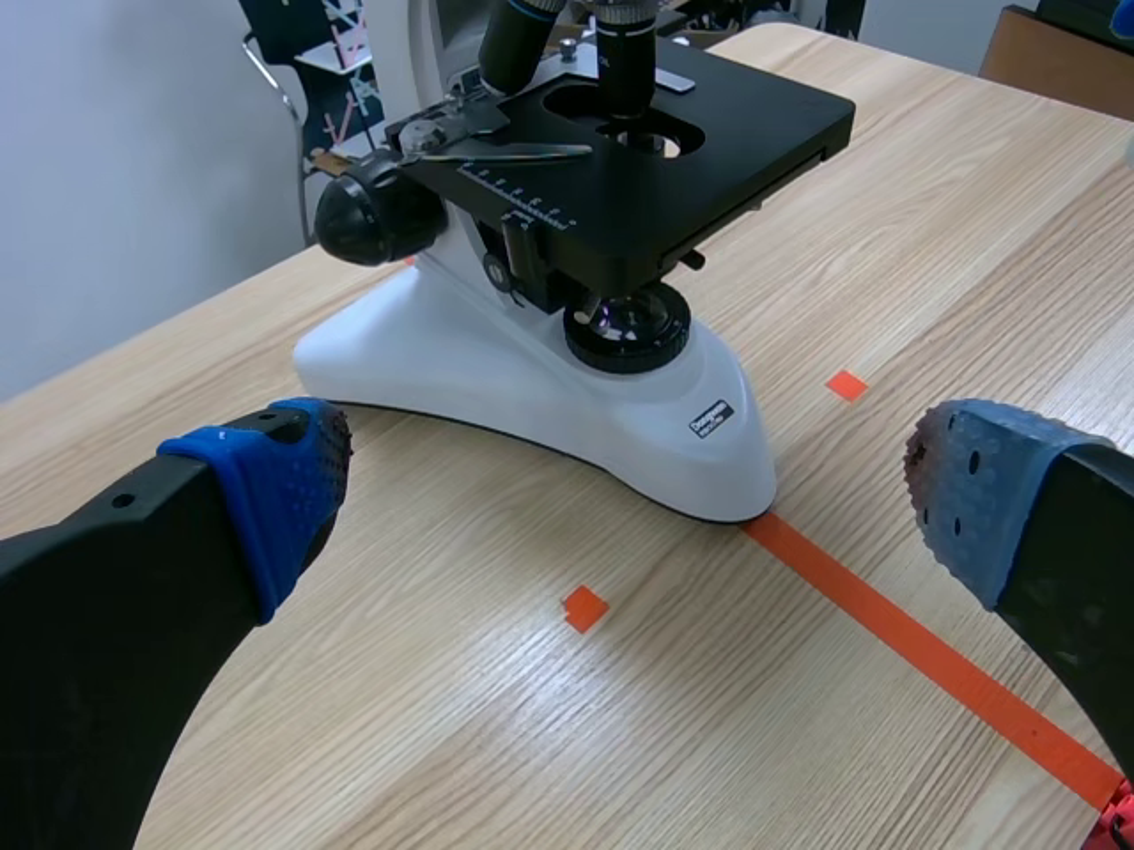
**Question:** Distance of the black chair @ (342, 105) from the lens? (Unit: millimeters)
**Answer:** ~1254 millimetres

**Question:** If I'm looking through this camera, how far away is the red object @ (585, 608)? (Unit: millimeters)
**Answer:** ~341 millimetres

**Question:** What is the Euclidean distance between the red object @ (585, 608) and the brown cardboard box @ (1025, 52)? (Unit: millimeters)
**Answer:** ~1030 millimetres

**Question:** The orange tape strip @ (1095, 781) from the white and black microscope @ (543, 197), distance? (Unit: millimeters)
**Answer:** ~314 millimetres

